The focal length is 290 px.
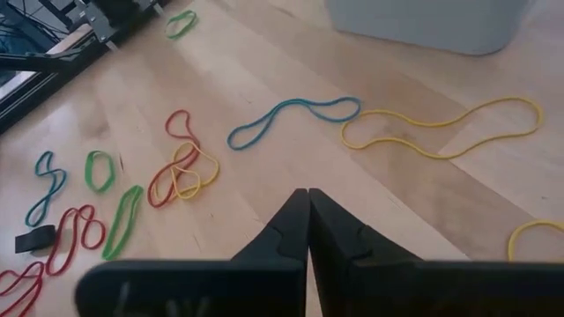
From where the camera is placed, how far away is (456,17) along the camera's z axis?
0.226 m

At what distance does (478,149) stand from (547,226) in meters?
0.063

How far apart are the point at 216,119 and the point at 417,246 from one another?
0.239 meters

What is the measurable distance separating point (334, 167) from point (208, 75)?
0.741 feet

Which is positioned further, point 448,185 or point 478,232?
point 448,185

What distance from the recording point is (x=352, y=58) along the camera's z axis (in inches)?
11.86

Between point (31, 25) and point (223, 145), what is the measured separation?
1.677 m

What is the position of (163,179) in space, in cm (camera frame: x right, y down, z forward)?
(-12.8, 2.3, 31.1)

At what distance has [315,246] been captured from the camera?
0.302ft

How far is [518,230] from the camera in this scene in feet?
0.585

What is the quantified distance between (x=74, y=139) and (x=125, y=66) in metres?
0.143

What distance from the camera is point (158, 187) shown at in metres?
0.308

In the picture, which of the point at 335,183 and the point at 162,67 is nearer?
the point at 335,183

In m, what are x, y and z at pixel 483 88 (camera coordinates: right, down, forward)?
(0.166, -0.057, 0.233)

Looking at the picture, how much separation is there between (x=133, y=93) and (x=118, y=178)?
0.478 feet

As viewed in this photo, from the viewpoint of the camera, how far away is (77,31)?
0.580m

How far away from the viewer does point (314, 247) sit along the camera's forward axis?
0.093 metres

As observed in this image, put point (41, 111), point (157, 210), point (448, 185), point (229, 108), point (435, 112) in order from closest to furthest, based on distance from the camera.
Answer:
point (448, 185) < point (435, 112) < point (157, 210) < point (229, 108) < point (41, 111)

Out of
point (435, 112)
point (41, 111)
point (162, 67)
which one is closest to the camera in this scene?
point (435, 112)

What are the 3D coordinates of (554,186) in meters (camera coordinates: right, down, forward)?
(0.176, 0.018, 0.183)

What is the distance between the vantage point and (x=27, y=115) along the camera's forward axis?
50.7 centimetres

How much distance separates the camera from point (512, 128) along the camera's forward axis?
0.210 meters

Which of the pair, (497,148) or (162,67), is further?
(162,67)
